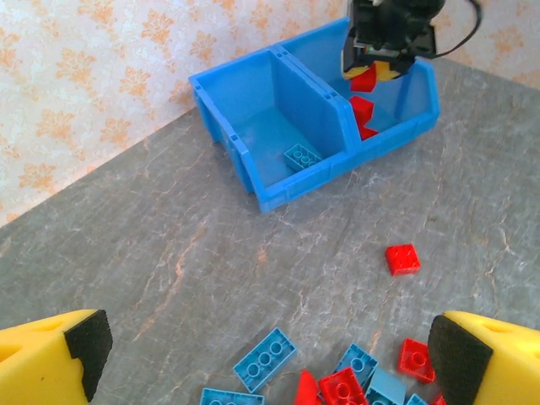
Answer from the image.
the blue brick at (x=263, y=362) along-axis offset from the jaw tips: 0.172m
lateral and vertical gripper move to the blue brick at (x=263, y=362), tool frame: left by 0.006m, down by 0.232m
